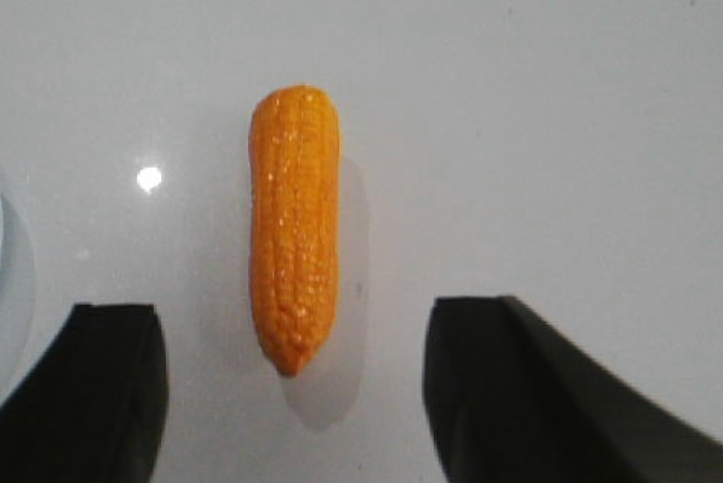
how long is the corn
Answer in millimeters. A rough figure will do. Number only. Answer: 132
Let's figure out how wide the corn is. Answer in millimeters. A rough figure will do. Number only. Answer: 38
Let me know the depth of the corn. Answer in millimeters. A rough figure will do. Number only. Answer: 345
